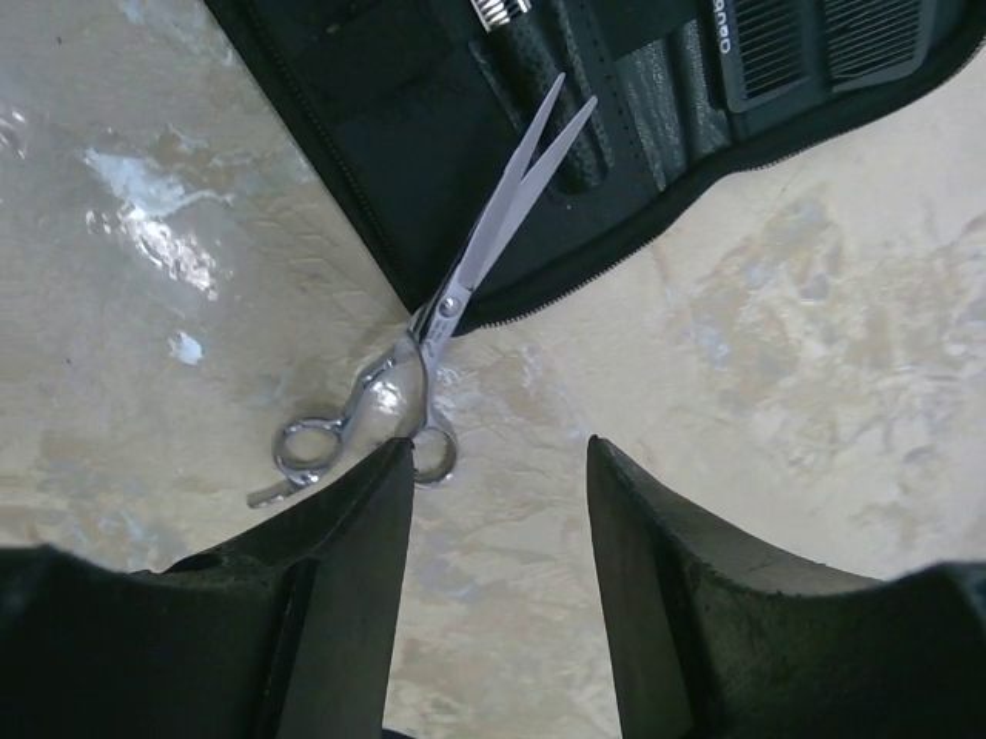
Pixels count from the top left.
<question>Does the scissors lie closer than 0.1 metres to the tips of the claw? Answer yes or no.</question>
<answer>yes</answer>
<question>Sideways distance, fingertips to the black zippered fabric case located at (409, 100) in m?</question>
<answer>left by 0.025</answer>
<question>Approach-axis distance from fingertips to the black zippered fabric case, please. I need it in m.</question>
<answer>0.083</answer>
